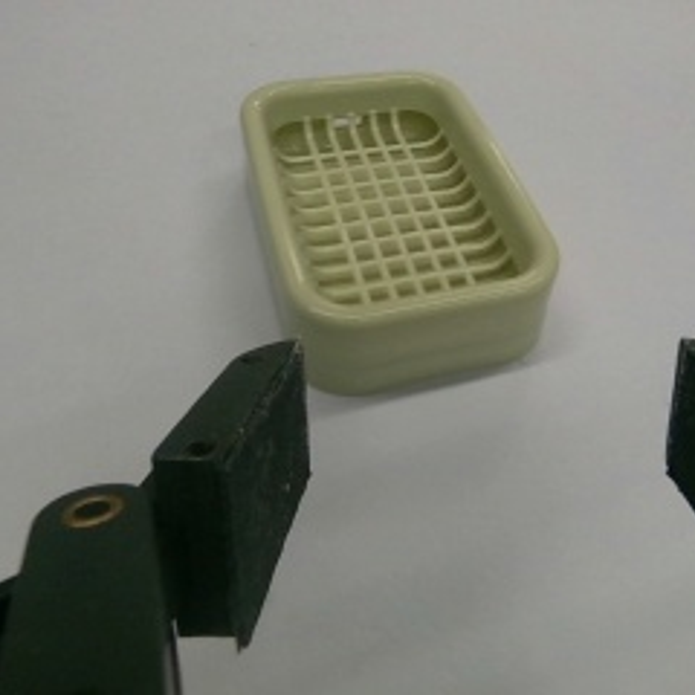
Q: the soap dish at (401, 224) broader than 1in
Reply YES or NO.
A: YES
